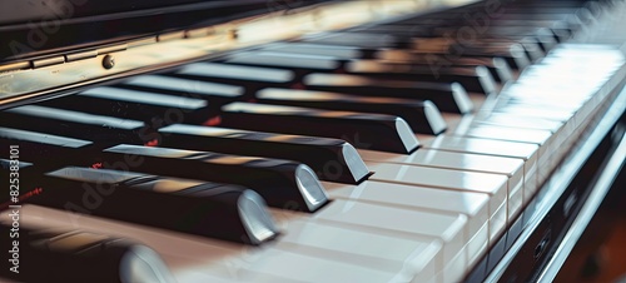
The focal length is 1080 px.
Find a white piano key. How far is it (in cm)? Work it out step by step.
Location: (465, 165)
Edge pixels: (359, 150), (523, 182)
Apparent size = sqrt((523 - 359)**2 + (182 - 150)**2) = 167 px
True size ~ 5.0 cm
Depth = focal length * true size / apparent size = 1080 * 5.0 / 167 = 32.3 cm
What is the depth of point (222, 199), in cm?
26.6
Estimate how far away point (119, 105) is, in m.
0.30
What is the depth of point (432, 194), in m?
0.30
